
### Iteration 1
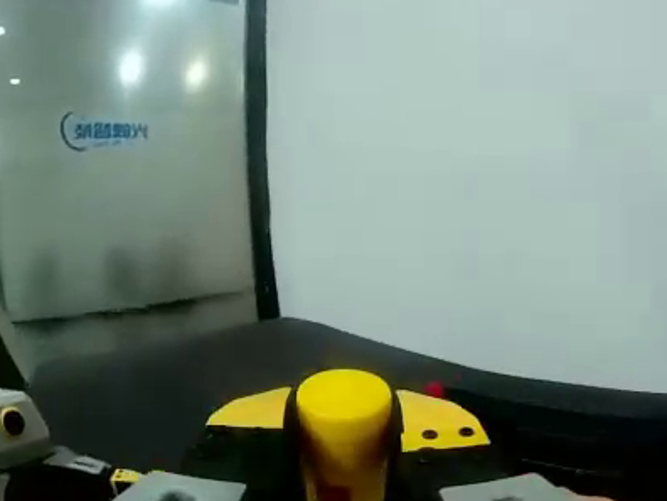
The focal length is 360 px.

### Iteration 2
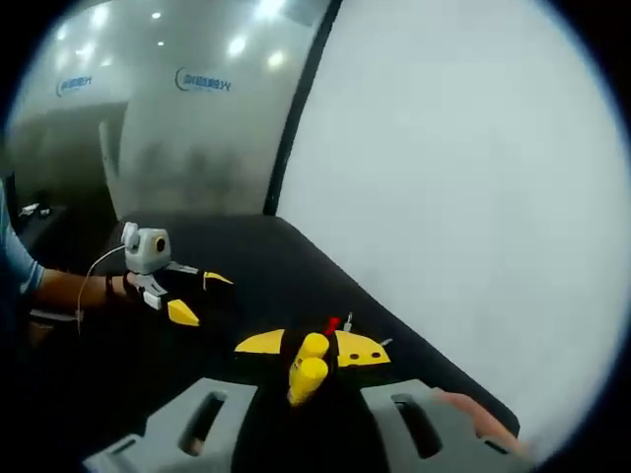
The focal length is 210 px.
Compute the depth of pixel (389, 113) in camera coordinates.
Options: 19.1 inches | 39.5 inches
19.1 inches
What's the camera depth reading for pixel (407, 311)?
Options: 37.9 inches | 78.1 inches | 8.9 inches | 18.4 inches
18.4 inches
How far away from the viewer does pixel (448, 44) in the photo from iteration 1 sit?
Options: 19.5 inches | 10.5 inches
19.5 inches
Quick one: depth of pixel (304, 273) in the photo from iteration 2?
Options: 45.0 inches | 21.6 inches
21.6 inches
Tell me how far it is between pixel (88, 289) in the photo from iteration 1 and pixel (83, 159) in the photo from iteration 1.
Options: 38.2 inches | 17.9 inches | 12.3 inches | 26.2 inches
12.3 inches
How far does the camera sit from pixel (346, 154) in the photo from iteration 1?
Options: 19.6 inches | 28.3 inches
28.3 inches
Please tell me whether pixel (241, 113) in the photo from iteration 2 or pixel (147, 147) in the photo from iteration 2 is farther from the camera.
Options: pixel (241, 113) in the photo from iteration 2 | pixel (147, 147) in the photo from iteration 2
pixel (241, 113) in the photo from iteration 2
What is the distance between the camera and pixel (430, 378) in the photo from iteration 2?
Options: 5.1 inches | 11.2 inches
11.2 inches
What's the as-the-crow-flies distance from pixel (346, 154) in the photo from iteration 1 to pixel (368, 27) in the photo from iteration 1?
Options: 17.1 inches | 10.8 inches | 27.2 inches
10.8 inches
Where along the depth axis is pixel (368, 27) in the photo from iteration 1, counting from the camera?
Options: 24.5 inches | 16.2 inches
24.5 inches
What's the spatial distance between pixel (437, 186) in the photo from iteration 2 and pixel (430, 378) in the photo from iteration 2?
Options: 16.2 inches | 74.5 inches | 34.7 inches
16.2 inches
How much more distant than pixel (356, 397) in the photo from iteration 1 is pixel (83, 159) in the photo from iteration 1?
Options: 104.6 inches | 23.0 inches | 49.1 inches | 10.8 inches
23.0 inches
